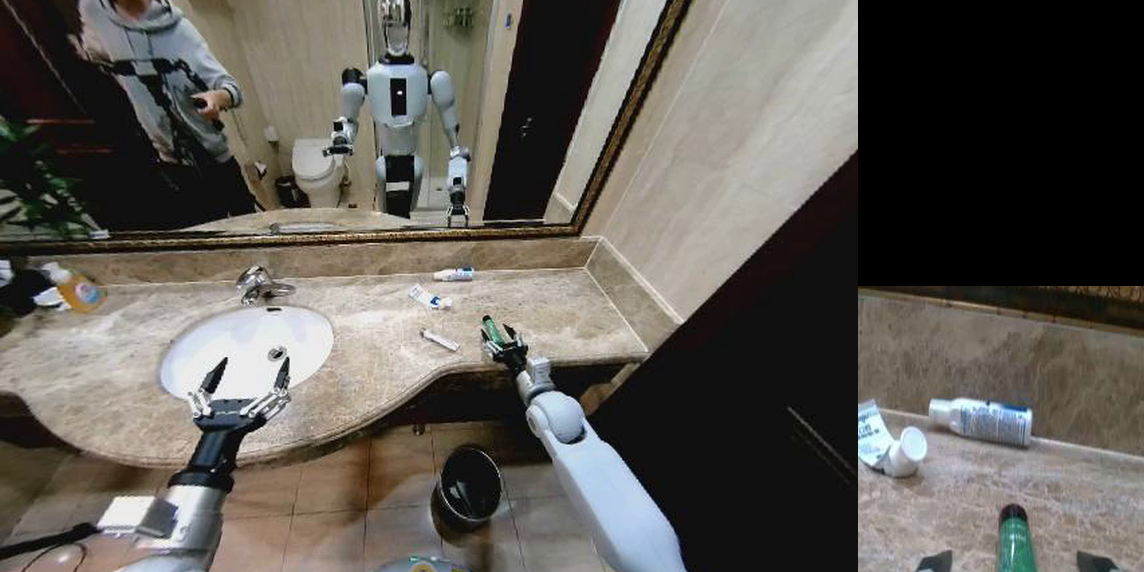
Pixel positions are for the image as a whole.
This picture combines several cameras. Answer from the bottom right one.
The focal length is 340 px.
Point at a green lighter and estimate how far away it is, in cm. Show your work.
Position in the image: (1017, 558)
Edges: (997, 553), (1034, 553)
Size in pixels = 1034 − 997 = 37 px
Real size ≈ 2.5 cm
Distance from the camera = focal length × real size ÷ size in pixels = 340 × 2.5 ÷ 37 = 23.0 cm
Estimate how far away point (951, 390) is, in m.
0.494
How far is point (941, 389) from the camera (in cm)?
49.6
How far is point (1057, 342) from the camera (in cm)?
45.9
